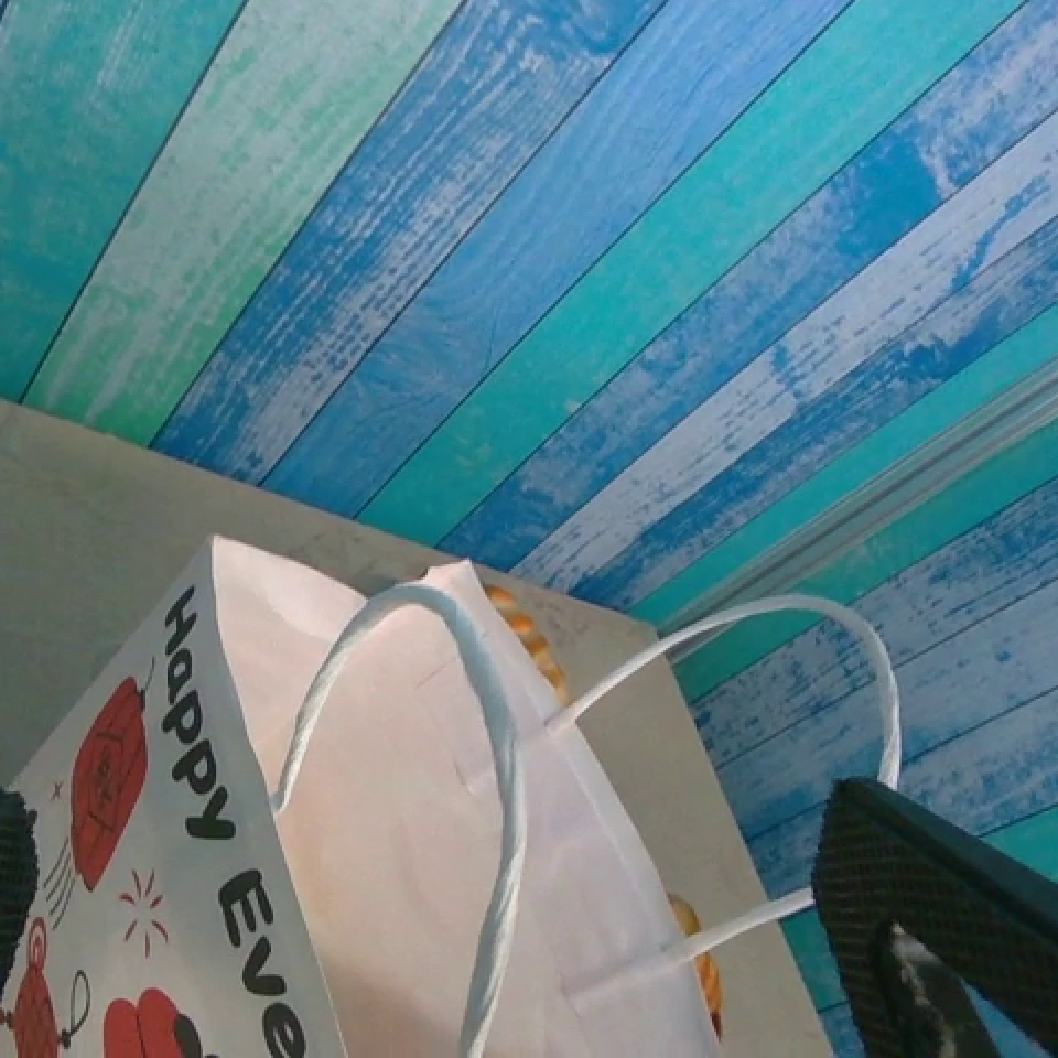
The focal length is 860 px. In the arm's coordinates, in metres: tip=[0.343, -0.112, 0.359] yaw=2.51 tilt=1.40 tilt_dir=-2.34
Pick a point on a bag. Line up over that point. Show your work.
Bag: pixel (206, 926)
Going straight down, the gripper lands: below the image
Gap right in the image: about 0.030 m
Gap up in the image: about 0.043 m
Image right, in the arm's axes = (cos(yaw), sin(yaw)) = (cos(2.51), sin(2.51)) = (-0.807, 0.590)
Image up, in the arm's axes = (-sin(yaw), cos(yaw)) = (-0.590, -0.807)
Move = gap right * image right + gap up * image up = 0.030 * (-0.807, 0.590) + 0.043 * (-0.590, -0.807) = (-0.050, -0.017) m
Target = tip + move = (0.343, -0.112) + (-0.050, -0.017) = (0.293, -0.129) m
Distance to move = sqrt((-0.050)^2 + (-0.017)^2) = 0.053 m
Already lined up (within 0.02 m)? 0.053 >= 0.02, so no
